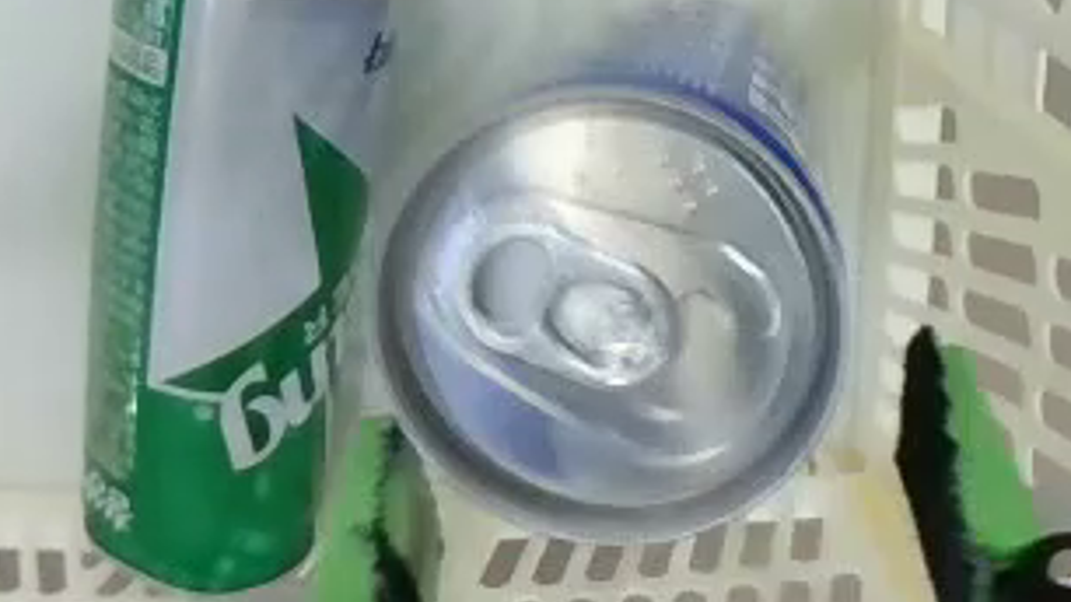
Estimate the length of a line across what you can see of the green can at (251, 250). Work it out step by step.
True size ~ 4.9 cm
Endpoints: (96, 235), (354, 260)
Size in pixels = sqrt((354 - 96)**2 + (260 - 235)**2) = 259 px
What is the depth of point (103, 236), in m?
0.225
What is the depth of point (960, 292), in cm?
23.0
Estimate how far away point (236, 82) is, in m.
0.206
